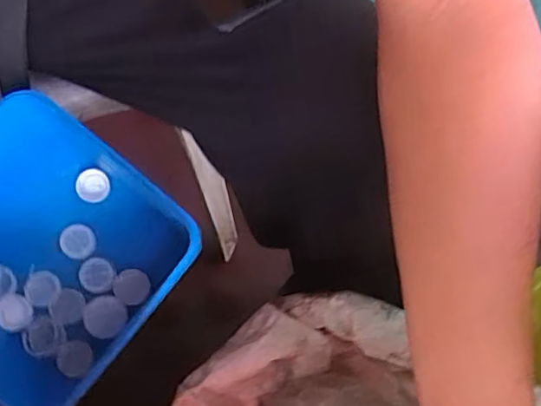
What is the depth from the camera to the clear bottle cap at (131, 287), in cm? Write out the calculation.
Edge pixels: (112, 287), (151, 287)
Physical size across the view: about 3.5 cm
Apparent size = 151 - 112 = 39 px
Focal length: about 570 px
Distance from the camera = focal length * physical size / apparent size = 570 * 3.5 / 39 = 51.2 cm
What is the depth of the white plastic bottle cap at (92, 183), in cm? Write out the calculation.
Edge pixels: (74, 185), (110, 185)
Physical size across the view: about 3.4 cm
Apparent size = 110 - 74 = 36 px
Distance from the camera = focal length * physical size / apparent size = 570 * 3.4 / 36 = 53.8 cm
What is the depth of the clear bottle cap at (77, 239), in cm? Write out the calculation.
Edge pixels: (58, 241), (96, 241)
Physical size across the view: about 3.5 cm
Apparent size = 96 - 58 = 38 px
Distance from the camera = focal length * physical size / apparent size = 570 * 3.5 / 38 = 52.5 cm
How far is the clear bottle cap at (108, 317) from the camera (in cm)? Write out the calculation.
Edge pixels: (82, 317), (127, 317)
Physical size across the view: about 4.1 cm
Apparent size = 127 - 82 = 45 px
Distance from the camera = focal length * physical size / apparent size = 570 * 4.1 / 45 = 51.9 cm
